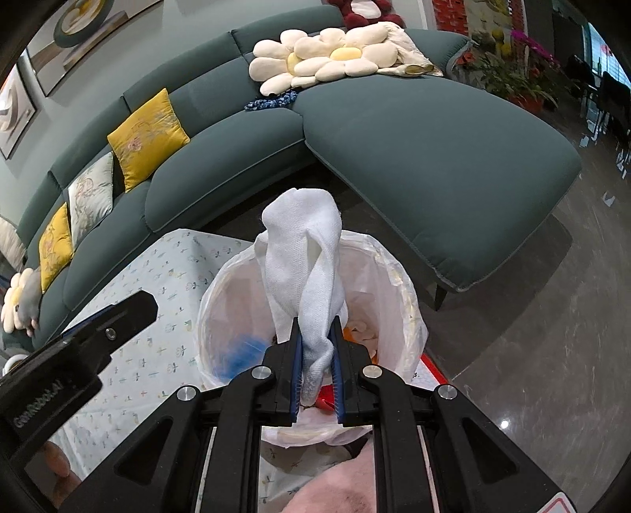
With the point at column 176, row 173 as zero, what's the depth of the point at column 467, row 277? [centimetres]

-40.9cm

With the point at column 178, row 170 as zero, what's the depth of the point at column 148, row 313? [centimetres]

-68.0cm

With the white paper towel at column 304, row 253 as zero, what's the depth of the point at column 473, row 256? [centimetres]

24.6cm

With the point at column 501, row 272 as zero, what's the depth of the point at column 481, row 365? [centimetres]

-12.5cm

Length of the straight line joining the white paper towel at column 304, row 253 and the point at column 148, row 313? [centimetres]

8.7cm

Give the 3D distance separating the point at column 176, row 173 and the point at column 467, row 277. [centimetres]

96.9cm

